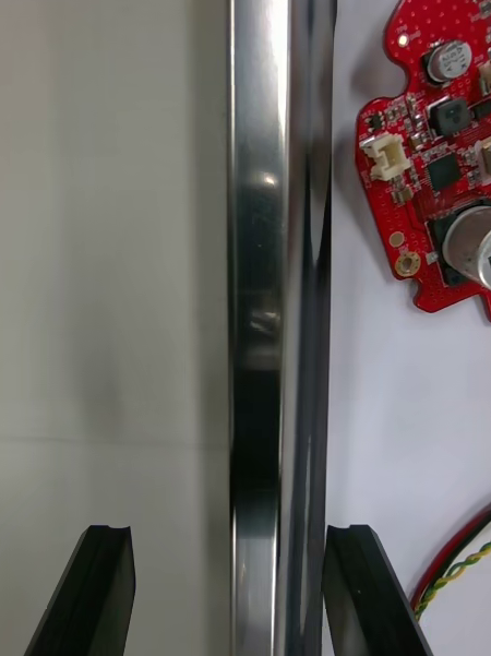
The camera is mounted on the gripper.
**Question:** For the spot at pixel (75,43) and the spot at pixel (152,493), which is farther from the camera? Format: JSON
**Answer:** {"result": "spot at pixel (152,493)"}

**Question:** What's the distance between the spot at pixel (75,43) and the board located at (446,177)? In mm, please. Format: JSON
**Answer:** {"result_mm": 88}

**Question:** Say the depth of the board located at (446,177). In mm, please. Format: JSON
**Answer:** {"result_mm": 94}

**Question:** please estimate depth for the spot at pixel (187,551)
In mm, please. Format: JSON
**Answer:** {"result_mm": 134}

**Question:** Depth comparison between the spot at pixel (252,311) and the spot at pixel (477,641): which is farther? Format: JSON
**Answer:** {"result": "spot at pixel (477,641)"}

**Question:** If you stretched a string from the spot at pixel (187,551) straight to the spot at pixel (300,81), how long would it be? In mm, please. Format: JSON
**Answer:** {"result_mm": 131}

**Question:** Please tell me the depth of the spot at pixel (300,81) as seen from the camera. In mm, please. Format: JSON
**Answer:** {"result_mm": 77}

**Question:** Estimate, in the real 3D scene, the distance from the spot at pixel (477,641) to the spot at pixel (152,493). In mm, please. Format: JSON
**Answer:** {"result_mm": 115}

